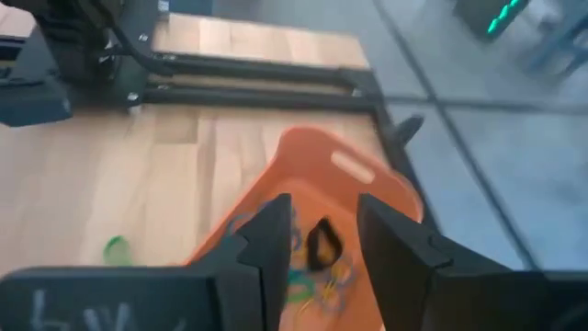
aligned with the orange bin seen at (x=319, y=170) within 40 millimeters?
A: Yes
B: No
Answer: B
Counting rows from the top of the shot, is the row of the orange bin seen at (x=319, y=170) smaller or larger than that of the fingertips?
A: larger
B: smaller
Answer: B
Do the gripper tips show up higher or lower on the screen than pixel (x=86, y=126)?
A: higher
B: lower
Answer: B
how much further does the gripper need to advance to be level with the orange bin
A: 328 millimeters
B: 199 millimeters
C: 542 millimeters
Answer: B
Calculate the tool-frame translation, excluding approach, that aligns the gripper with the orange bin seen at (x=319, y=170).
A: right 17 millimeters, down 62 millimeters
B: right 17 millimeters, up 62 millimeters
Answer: A
